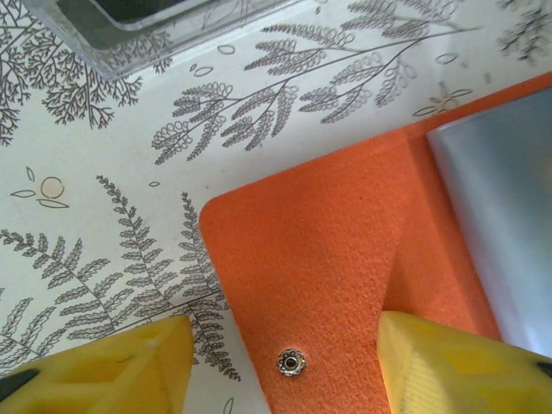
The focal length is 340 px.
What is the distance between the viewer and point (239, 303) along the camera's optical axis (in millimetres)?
98

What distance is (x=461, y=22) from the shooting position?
10.7 centimetres

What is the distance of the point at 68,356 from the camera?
0.229ft

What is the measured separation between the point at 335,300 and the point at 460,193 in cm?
4.6

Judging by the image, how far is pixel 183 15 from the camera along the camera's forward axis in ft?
0.349

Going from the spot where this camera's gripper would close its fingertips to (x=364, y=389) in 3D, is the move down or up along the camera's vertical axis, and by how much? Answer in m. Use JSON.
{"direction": "down", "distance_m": 0.018}

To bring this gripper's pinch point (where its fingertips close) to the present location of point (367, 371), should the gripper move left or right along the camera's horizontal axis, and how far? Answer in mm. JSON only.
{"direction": "right", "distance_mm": 24}

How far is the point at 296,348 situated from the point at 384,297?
1.14 inches

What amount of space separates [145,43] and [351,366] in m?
0.118

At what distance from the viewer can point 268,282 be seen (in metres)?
0.097

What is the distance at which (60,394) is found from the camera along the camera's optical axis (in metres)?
0.058

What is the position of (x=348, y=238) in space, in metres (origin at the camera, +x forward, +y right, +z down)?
(0.096, 0.020, 0.009)

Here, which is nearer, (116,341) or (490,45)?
(116,341)

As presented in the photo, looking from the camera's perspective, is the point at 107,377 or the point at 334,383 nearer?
the point at 107,377

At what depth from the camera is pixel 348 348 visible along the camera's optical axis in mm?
96

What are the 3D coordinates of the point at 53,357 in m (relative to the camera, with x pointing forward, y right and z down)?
(0.070, -0.047, 0.031)

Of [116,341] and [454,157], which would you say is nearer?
[116,341]

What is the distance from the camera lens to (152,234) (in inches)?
4.23

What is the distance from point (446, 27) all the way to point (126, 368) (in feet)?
0.425

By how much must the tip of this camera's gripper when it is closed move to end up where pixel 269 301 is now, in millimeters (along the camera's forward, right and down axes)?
(4, -5, -7)

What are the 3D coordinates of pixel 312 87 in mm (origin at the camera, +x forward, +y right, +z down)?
(107, 11, -38)

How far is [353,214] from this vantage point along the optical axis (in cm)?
9.6

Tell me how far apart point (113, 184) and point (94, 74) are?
37mm

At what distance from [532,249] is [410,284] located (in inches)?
1.31

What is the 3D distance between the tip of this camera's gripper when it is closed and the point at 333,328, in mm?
14
